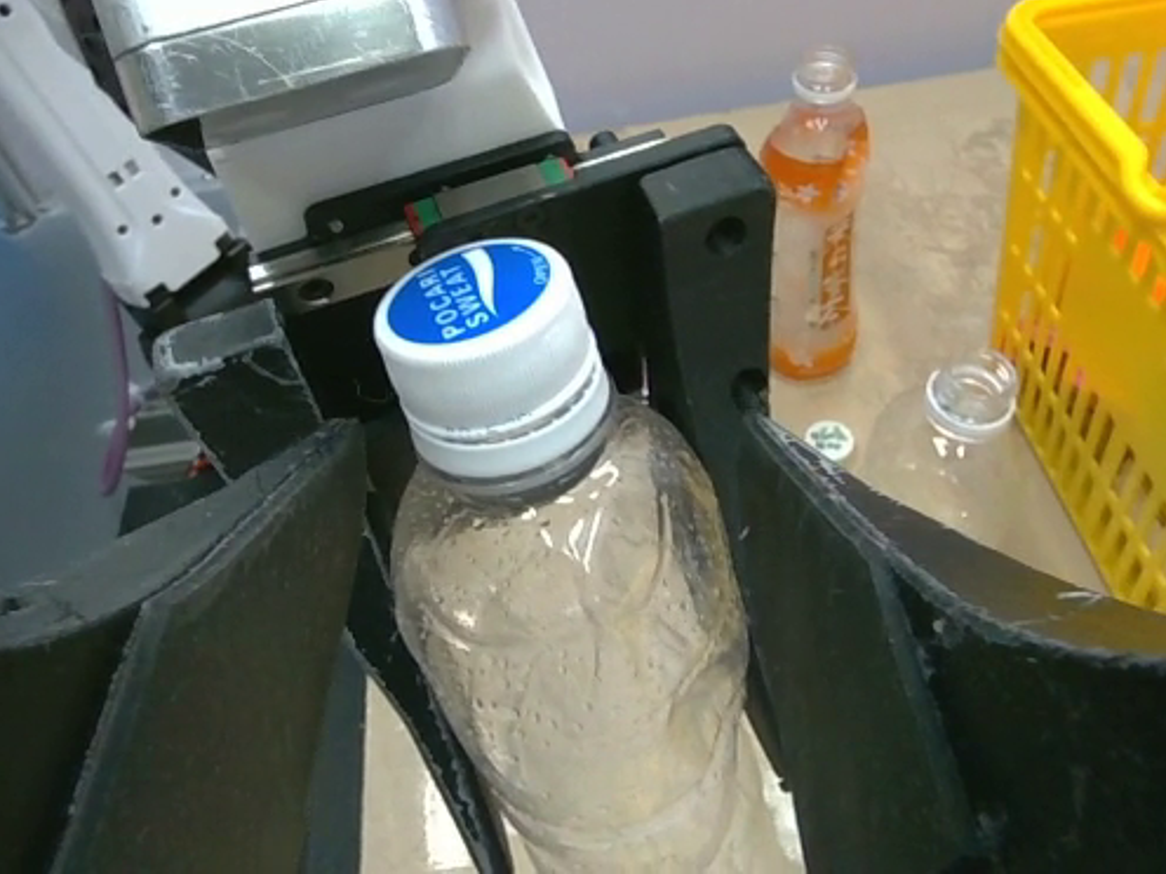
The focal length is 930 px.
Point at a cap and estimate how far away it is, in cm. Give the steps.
Pixel: (485, 344)
Opposite edges: (453, 253), (533, 466)
Apparent span = √((533 − 453)² + (466 − 253)²) = 228 px
Real span ≈ 3.2 cm
Distance from the camera = focal length × real span ÷ apparent span = 930 × 3.2 ÷ 228 = 13.1 cm
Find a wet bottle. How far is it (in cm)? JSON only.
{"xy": [570, 616], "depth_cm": 13.5}
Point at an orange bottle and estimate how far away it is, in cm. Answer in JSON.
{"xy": [814, 156], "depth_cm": 47.0}
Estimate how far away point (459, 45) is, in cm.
11.2
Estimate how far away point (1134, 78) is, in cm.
46.0
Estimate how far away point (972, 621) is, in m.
0.066
